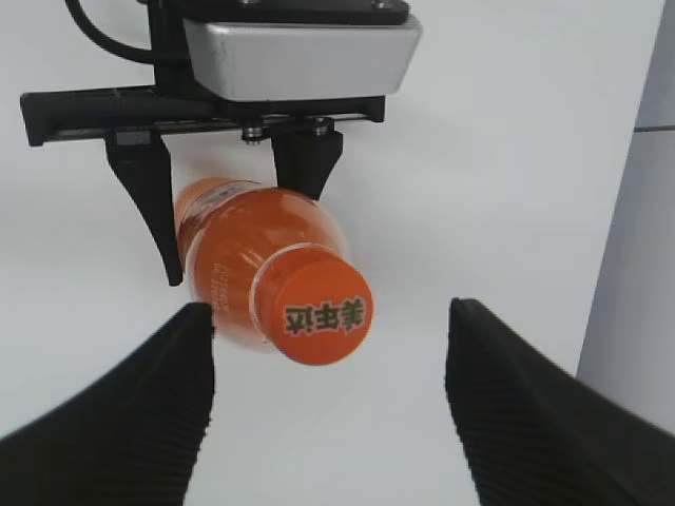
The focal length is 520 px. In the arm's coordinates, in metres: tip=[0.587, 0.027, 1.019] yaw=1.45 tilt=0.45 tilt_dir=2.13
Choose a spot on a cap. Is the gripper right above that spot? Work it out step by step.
Cap: pixel (314, 308)
Spot straight below the gripper: (315, 324)
Gap right in the image ≈ 0.001 m
Gap up in the image ≈ 0.004 m
Image right, in the arm's axes = (cos(yaw), sin(yaw)) = (cos(1.45), sin(1.45)) = (0.121, 0.993)
Image up, in the arm's axes = (-sin(yaw), cos(yaw)) = (-0.993, 0.121)
Move = gap right × image right + gap up × image up = 0.001 × (0.121, 0.993) + 0.004 × (-0.993, 0.121) = (-0.004, 0.001) m
Goal = tip + move = (0.587, 0.027) + (-0.004, 0.001) = (0.583, 0.028) m
Length of the move = √((-0.004)² + 0.001²) = 0.004 m
Lined up (within 0.02 m)? 0.004 < 0.02, so yes
